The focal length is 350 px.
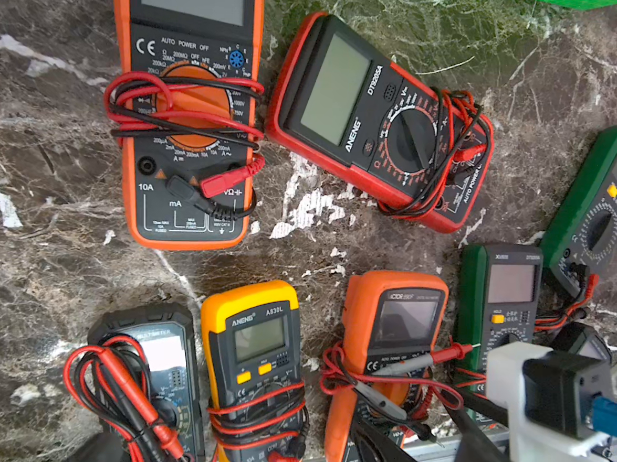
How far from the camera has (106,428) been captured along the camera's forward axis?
20.4 cm

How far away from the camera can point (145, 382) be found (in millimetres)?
214

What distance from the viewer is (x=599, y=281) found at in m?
0.46

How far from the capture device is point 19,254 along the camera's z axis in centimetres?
20.9

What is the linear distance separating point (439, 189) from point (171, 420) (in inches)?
9.99

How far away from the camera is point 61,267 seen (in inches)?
8.60

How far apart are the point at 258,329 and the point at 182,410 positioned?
7.4 centimetres

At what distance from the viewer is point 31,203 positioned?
20.9 cm

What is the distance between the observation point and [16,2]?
0.648ft

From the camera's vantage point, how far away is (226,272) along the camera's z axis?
0.26 metres

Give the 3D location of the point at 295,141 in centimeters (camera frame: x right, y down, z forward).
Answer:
(-1.0, -5.6, 24.5)

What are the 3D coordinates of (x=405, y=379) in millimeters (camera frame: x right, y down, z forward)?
(75, 110, 275)

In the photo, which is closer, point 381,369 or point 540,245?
point 381,369

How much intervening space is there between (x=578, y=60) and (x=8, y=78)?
49.5 cm

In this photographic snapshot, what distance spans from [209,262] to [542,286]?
375 mm

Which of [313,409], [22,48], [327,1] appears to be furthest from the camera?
[313,409]

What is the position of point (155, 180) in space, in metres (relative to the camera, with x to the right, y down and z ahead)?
(-0.089, -0.027, 0.201)

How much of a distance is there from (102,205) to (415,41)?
0.27m

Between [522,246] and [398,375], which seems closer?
[398,375]

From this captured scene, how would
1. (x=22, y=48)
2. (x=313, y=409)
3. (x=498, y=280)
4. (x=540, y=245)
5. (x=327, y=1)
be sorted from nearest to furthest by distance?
(x=22, y=48) → (x=327, y=1) → (x=313, y=409) → (x=498, y=280) → (x=540, y=245)

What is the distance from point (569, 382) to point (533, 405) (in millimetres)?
24

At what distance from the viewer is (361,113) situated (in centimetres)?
25.8
